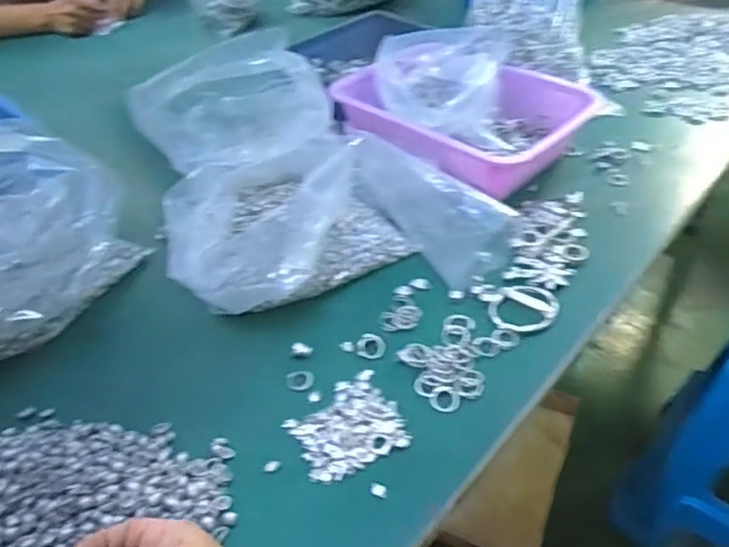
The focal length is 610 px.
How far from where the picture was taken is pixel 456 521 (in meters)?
1.061

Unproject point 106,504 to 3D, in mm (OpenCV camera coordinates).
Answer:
(-191, 172, 456)

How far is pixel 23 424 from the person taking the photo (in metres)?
0.548

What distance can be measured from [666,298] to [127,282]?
142.6 cm

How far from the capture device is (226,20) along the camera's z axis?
1.117 m

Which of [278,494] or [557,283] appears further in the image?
[557,283]

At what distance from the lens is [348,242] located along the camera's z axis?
64.2 centimetres

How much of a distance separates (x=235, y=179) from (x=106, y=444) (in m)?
0.305

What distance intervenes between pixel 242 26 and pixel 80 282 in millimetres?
710

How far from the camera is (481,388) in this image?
53.7cm

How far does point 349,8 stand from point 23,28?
0.561 metres

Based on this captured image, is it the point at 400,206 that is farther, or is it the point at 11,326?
the point at 400,206

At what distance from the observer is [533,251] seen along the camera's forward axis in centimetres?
66.4

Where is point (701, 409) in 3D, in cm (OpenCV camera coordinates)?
(55.4, 22.4, 101.1)

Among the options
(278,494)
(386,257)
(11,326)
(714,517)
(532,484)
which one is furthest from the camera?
(532,484)

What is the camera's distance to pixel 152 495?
46.4 centimetres

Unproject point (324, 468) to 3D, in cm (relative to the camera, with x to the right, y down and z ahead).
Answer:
(-3.2, 15.4, 48.6)

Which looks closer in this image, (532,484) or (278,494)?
(278,494)

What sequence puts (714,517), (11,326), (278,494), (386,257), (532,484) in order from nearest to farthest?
(278,494) < (11,326) < (386,257) < (714,517) < (532,484)

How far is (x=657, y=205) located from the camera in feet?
2.386

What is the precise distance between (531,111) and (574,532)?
784 millimetres

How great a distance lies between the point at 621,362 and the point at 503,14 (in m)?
0.941

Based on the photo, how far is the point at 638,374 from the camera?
146.0 cm
